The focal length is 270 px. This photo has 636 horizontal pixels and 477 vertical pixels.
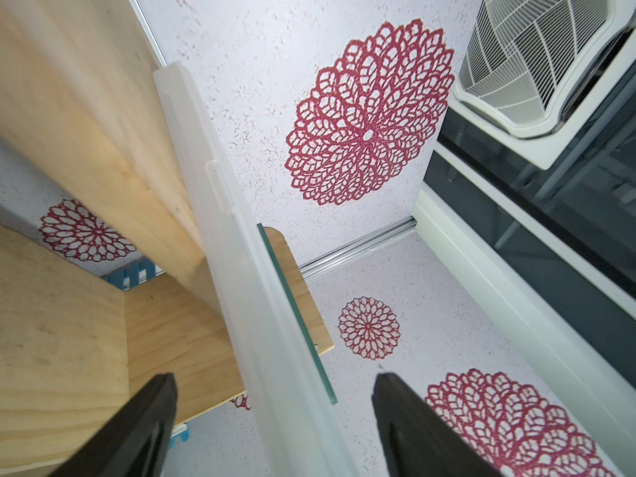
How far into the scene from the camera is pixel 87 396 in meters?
0.24

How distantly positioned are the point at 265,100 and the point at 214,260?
0.38 metres

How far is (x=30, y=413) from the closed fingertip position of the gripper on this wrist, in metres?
0.25

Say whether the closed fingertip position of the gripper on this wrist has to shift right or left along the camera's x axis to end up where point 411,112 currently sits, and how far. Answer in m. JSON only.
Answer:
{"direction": "right", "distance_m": 0.194}

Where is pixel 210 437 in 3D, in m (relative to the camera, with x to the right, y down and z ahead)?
(-0.298, 0.511, 0.701)

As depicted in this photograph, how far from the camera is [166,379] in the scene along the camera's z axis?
0.09 metres

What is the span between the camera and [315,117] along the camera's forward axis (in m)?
0.47

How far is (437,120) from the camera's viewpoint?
0.62m

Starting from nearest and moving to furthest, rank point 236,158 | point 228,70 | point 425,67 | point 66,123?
point 66,123 < point 228,70 < point 236,158 < point 425,67

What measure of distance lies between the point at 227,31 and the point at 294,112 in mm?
149

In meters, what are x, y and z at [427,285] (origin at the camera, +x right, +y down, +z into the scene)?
(0.317, 0.132, 0.849)

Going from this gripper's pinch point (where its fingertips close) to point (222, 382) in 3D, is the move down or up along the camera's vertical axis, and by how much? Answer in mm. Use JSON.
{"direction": "down", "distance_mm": 111}

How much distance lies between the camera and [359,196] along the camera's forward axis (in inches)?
27.35

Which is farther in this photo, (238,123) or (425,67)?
(425,67)

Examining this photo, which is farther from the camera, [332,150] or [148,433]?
[332,150]

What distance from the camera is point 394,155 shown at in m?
0.64

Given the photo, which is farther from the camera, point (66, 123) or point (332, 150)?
point (332, 150)

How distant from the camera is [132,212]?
73 mm

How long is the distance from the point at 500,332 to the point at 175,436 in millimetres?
877

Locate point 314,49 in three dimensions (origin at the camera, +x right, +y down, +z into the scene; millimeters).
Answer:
(-8, -257, 388)

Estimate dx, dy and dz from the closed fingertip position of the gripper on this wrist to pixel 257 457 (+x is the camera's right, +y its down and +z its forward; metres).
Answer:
(-0.144, 0.477, 0.578)

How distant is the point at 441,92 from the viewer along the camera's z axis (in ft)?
1.84

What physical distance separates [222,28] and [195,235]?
1.116 ft

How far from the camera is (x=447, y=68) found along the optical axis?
52.4 centimetres

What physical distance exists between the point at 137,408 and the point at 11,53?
83 mm

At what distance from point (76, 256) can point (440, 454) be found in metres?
0.64

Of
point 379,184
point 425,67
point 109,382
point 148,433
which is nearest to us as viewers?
point 148,433
